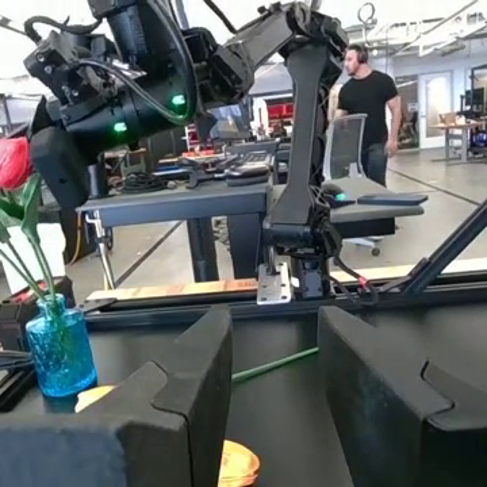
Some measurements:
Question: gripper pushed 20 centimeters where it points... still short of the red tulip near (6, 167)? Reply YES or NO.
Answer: YES

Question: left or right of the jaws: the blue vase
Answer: Left

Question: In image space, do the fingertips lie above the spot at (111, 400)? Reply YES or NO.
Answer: YES

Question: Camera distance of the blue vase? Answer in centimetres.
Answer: 46.7 centimeters

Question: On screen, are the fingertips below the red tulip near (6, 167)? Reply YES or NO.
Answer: YES

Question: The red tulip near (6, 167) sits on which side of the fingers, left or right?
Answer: Left

